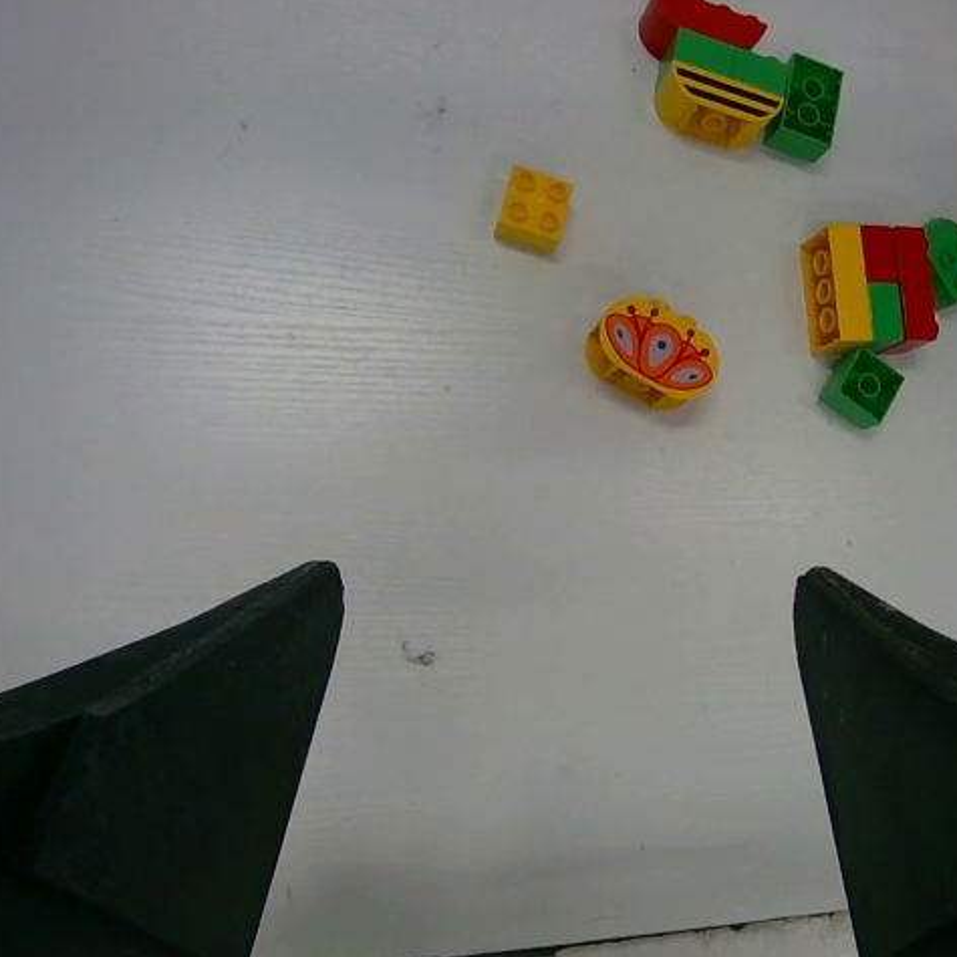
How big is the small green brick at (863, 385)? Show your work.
Physical size ≈ 3.8 cm
Endpoints: (844, 415), (882, 358)
Apparent size = sqrt((882 - 844)^2 + (415 - 358)^2) = 69 px
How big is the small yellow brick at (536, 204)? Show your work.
Physical size ≈ 3.6 cm
Endpoints: (523, 247), (546, 176)
Apparent size = sqrt((546 - 523)^2 + (247 - 176)^2) = 75 px
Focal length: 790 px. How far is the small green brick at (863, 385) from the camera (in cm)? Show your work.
Depth = focal length * physical size / apparent size = 790 * 3.8 / 69 = 43.5 cm
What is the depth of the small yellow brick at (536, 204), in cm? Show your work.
Depth = focal length * physical size / apparent size = 790 * 3.6 / 75 = 37.9 cm
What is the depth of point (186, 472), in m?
0.352
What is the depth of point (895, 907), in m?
0.098
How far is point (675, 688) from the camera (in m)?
0.397
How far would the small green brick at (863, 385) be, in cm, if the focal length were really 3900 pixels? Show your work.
Depth = focal length * physical size / apparent size = 3900 * 3.8 / 69 = 214.8 cm
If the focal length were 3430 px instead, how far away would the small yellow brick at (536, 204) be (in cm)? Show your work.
Depth = focal length * physical size / apparent size = 3430 * 3.6 / 75 = 164.6 cm
